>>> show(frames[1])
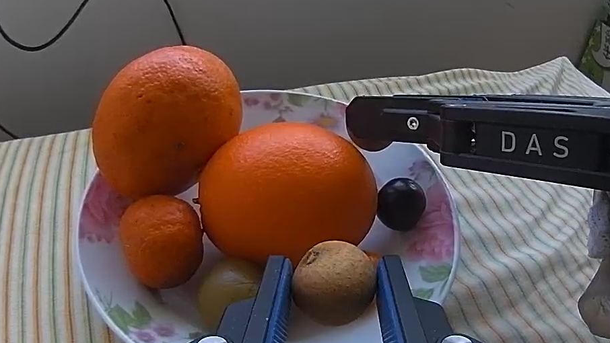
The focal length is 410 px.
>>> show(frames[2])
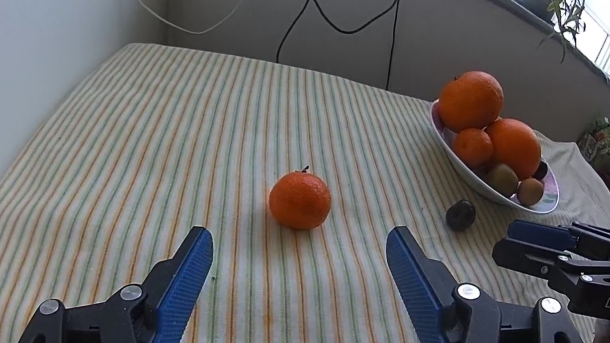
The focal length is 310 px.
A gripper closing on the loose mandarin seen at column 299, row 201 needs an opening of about 3.7 cm.
